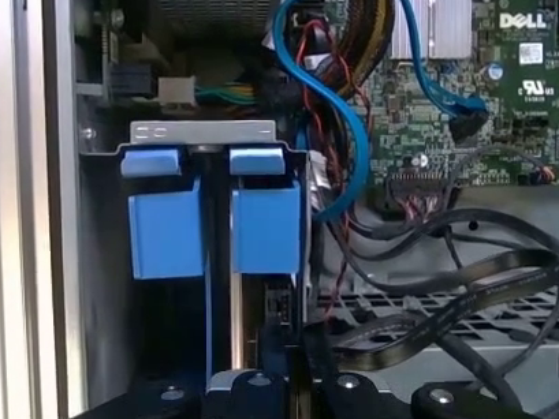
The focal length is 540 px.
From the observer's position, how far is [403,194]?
31.3 centimetres

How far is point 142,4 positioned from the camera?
187 mm

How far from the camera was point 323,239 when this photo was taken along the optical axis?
1.033ft

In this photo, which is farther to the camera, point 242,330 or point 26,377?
point 26,377

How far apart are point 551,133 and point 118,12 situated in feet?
0.847

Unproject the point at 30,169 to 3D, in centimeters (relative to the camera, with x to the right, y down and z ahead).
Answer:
(-14.3, -2.3, 30.2)

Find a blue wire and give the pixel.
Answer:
(342,104)

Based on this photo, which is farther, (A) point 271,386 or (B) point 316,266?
(B) point 316,266

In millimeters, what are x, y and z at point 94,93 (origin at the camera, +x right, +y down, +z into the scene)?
(-59, -37, 169)

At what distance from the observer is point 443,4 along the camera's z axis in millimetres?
298

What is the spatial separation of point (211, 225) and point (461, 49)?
196 millimetres

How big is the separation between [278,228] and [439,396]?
75mm

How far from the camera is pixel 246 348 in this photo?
182 millimetres

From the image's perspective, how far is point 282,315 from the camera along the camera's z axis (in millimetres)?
183

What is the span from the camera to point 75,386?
0.160m

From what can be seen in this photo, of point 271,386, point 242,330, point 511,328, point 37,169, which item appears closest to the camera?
point 271,386

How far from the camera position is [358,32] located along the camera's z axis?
0.802ft

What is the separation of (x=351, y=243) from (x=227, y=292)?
0.141m
